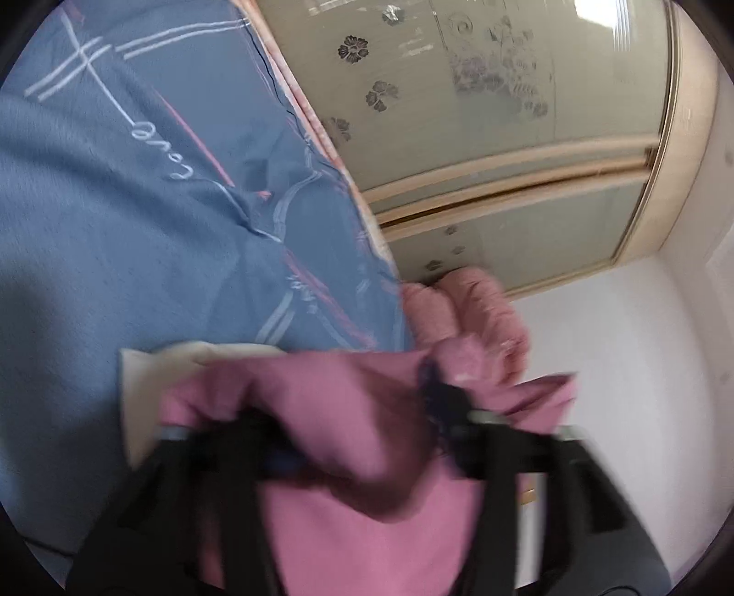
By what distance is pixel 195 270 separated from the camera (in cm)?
15.7

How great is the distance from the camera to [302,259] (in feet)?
1.217

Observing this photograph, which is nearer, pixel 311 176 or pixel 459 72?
pixel 311 176

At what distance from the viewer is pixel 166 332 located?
12.5 centimetres

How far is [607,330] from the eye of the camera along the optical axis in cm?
127.0

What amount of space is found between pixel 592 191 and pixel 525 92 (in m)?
0.644

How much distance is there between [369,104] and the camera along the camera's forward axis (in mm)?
660

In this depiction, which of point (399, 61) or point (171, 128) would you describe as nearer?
point (171, 128)

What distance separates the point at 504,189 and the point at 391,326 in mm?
698

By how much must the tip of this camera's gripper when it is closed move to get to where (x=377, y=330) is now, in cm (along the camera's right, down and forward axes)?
(2.3, 6.3, 55.7)

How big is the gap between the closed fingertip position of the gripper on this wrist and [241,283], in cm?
13.1

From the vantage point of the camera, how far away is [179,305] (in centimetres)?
13.7

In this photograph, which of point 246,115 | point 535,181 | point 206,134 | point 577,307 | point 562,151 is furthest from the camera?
point 577,307

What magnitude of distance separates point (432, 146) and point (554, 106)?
46.4 cm

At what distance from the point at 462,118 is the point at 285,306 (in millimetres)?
776

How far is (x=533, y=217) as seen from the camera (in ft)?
3.509

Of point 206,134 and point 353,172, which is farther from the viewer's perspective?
point 353,172

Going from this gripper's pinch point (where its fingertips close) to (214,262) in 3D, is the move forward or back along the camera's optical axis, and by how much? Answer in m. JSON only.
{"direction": "forward", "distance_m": 0.047}

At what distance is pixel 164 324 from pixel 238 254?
0.318 feet

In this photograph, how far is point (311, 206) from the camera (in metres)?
0.435

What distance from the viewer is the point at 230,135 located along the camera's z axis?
0.241 m

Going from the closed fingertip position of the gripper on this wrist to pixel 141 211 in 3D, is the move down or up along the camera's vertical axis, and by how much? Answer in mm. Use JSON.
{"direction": "up", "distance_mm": 80}

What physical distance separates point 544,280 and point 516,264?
0.369m

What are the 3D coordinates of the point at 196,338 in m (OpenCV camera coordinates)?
(-0.103, 0.029, 0.146)

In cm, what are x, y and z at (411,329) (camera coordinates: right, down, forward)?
(16.4, 14.6, 104.4)

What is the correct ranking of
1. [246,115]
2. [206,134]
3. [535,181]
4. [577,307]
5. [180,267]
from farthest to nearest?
[577,307] > [535,181] > [246,115] > [206,134] > [180,267]

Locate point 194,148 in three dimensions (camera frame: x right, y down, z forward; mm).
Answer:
(-140, -115, 175)
